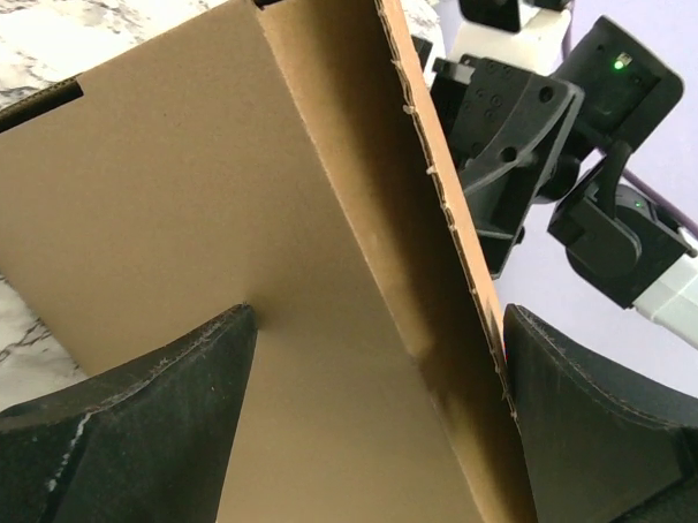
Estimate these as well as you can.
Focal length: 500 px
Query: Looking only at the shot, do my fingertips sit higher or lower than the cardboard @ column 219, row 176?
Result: lower
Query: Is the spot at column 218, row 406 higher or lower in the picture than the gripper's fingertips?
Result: lower
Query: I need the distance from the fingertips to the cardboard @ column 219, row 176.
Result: around 2.3 inches
